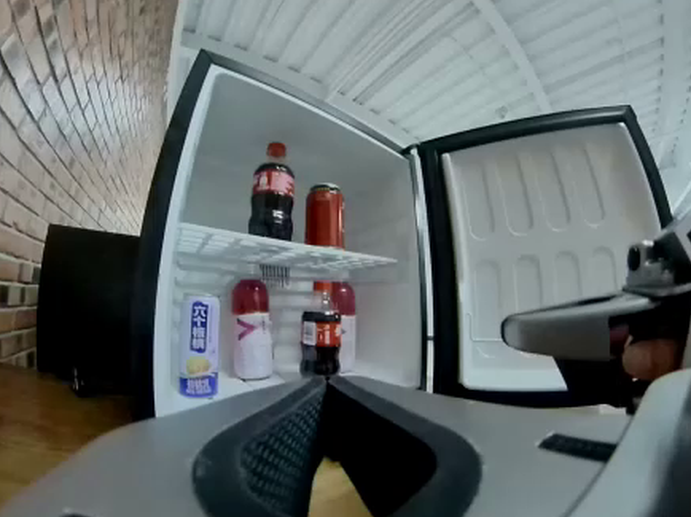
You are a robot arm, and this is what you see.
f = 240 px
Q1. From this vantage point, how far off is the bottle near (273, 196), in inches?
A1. 12.6 in

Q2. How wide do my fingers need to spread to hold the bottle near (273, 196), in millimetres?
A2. 58 mm

